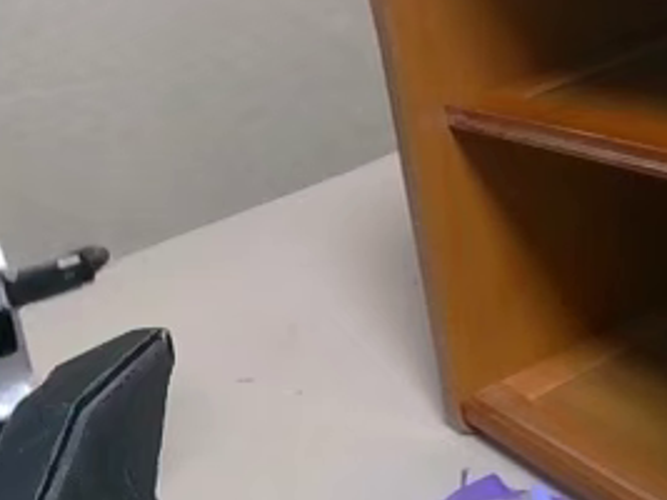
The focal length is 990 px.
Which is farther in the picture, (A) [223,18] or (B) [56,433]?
(A) [223,18]

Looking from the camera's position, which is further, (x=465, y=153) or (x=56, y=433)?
(x=465, y=153)

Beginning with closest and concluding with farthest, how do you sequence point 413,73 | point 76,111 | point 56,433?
point 56,433 → point 413,73 → point 76,111

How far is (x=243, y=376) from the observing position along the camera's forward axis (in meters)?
0.546

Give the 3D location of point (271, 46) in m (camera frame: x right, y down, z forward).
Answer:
(-0.056, -0.184, 0.897)

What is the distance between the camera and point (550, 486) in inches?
16.17

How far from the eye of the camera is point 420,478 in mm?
432

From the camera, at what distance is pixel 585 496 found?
39.1 centimetres

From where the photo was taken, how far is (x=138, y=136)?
85.5 centimetres

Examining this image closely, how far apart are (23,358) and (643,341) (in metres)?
0.289

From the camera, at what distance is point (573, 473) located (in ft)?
1.293

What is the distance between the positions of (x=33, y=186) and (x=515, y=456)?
1.729 ft

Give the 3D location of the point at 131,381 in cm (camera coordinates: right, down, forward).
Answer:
(-2.0, 1.3, 9.8)

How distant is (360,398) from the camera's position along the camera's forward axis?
509mm

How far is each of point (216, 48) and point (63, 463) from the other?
32.16 inches

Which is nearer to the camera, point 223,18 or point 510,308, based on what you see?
point 510,308

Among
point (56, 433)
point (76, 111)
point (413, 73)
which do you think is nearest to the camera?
point (56, 433)

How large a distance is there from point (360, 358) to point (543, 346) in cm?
12.0

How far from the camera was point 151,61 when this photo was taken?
0.844 metres

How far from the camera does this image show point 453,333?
432 mm

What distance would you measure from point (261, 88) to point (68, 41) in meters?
0.182

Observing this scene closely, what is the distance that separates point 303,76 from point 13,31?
269mm

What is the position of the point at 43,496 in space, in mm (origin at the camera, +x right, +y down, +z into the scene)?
(-23, 19, 77)
